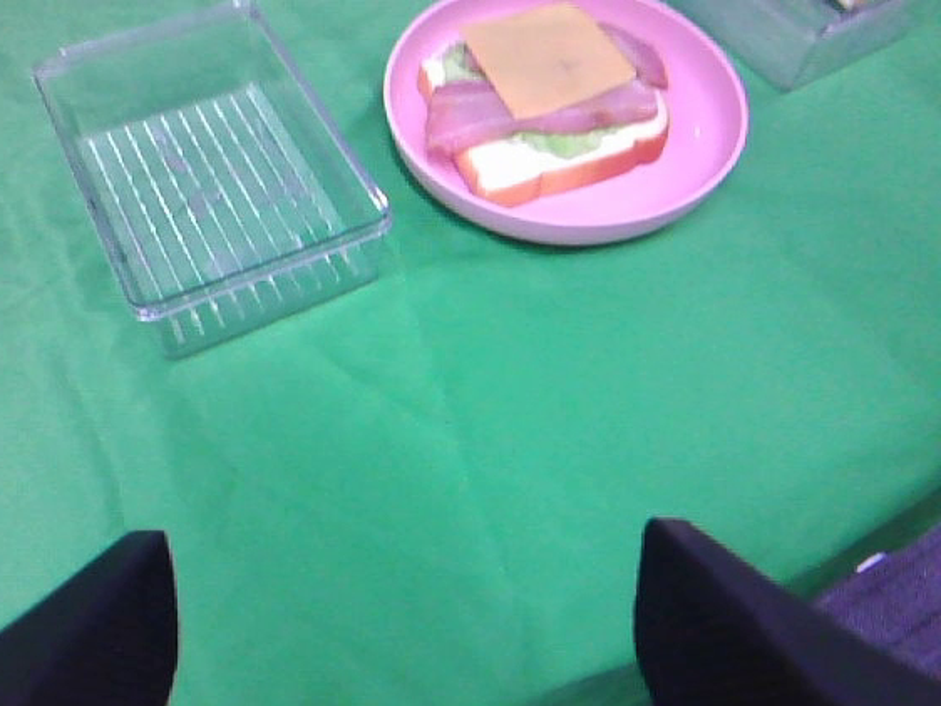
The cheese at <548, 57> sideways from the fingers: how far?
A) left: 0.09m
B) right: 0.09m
B

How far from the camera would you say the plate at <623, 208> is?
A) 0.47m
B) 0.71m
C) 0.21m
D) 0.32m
A

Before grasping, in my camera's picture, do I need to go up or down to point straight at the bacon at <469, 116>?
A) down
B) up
B

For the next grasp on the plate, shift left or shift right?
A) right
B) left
A

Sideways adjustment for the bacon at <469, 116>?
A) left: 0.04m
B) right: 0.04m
B

